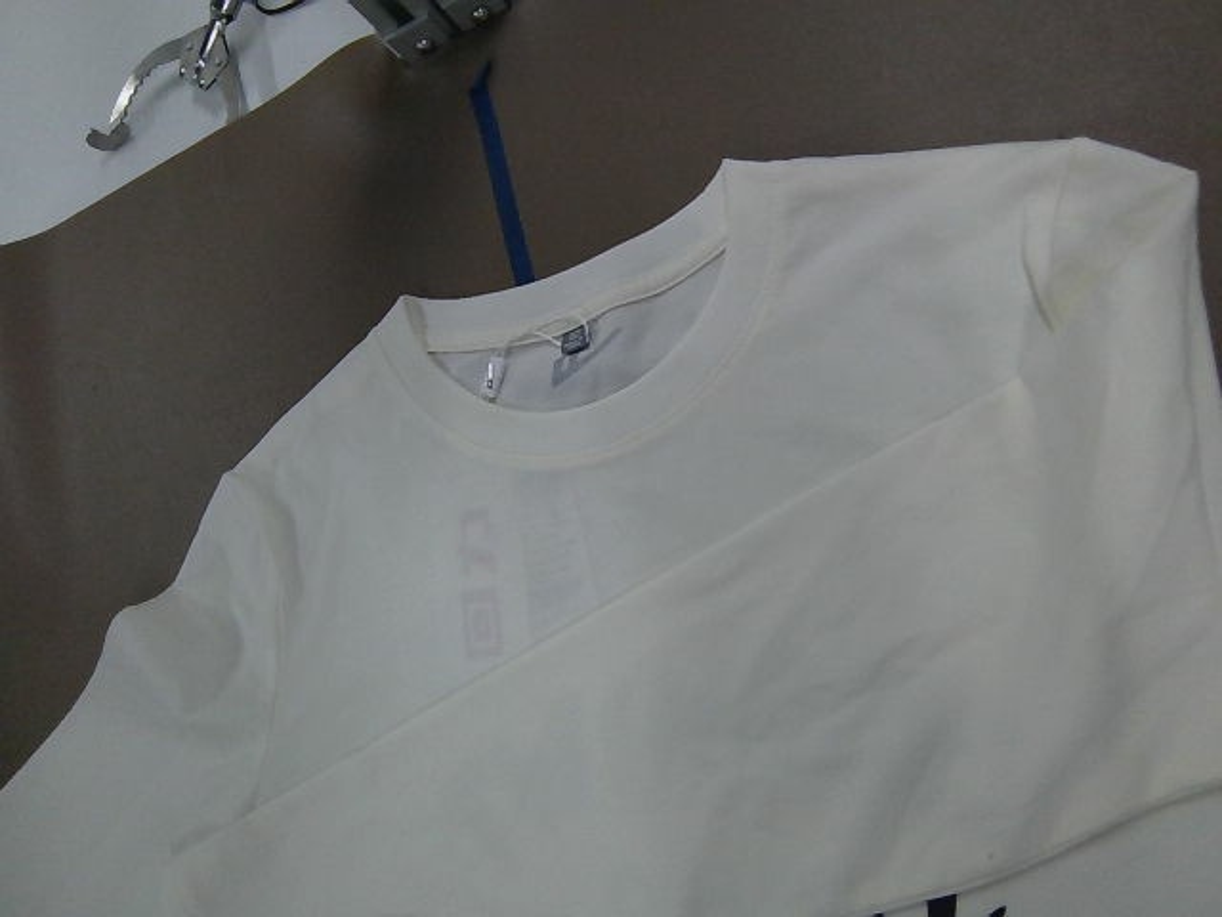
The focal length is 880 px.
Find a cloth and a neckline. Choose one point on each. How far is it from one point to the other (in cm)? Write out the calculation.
Cloth: at (795, 597), depth ≈ 34.4 cm
Neckline: at (728, 220), depth ≈ 37.9 cm
Gap in the image plane ≈ 15.7 cm
Depth gap = 37.9 - 34.4 = 3.5 cm
Straight-line distance = sqrt(gap in the image plane^2 + depth gap^2) = sqrt(15.7^2 + 3.5^2) = 16.1 cm
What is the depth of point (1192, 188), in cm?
31.0
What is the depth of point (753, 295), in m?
0.370
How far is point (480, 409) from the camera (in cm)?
41.1
